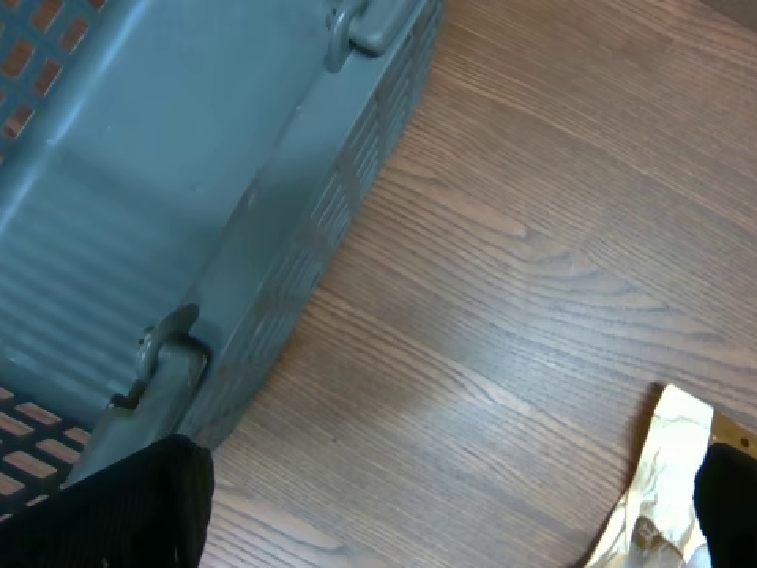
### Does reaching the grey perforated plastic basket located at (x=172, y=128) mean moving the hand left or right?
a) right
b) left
b

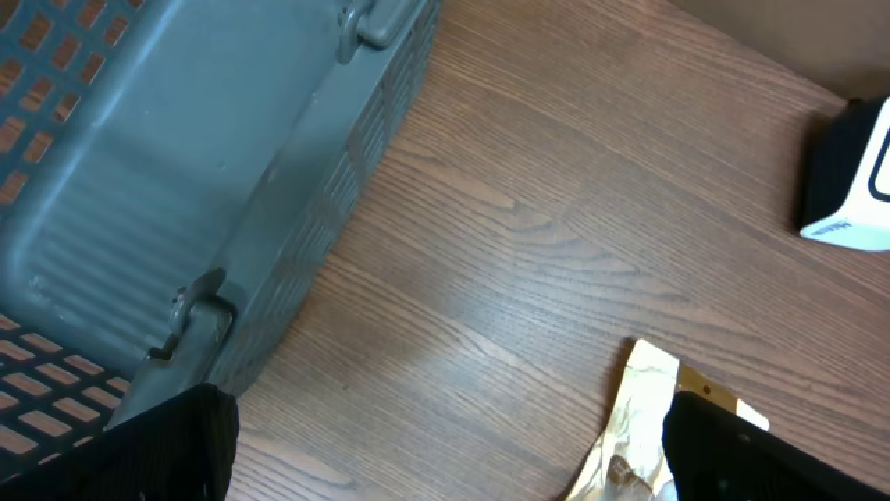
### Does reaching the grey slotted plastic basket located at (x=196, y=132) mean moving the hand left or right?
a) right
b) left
b

